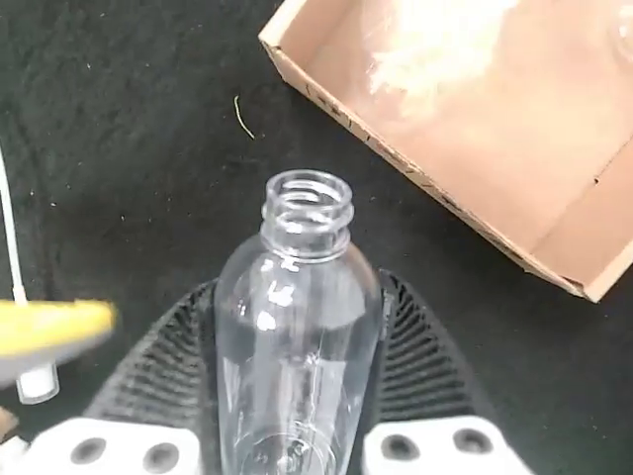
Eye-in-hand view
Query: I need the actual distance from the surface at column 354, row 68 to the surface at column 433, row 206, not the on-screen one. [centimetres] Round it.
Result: 7
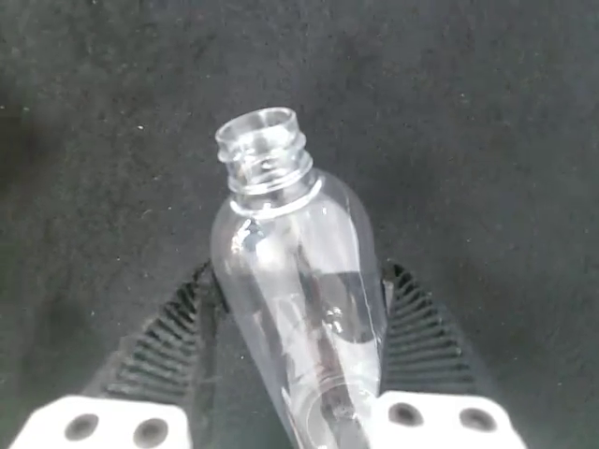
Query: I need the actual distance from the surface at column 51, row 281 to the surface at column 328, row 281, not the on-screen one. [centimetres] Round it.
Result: 11
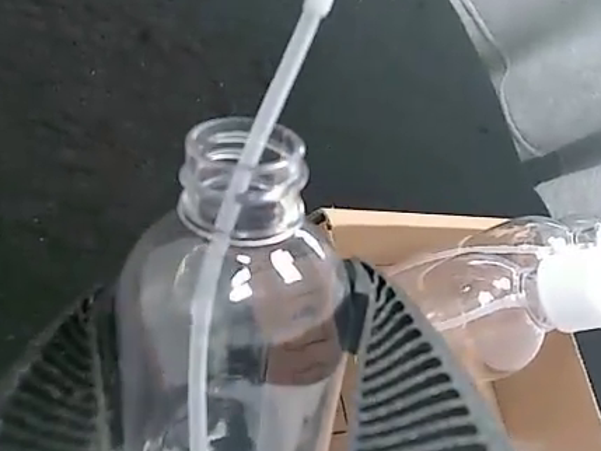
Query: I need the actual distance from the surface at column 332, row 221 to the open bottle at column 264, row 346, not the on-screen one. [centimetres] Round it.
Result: 11
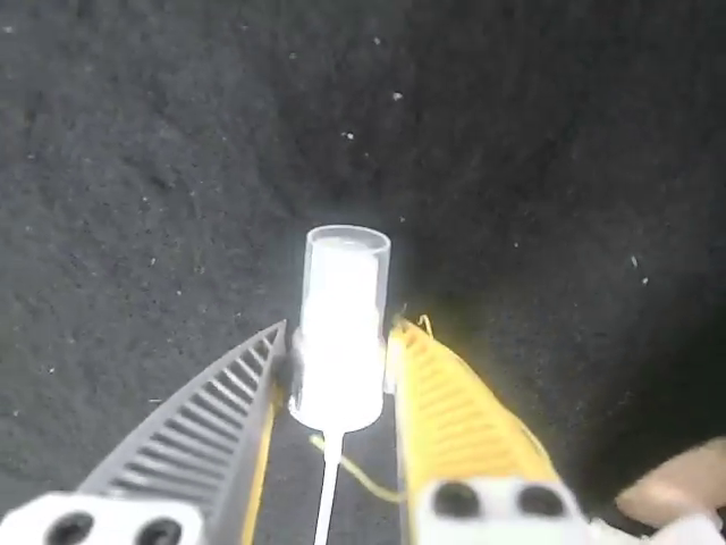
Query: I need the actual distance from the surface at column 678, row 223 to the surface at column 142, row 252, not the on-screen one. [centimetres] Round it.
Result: 13
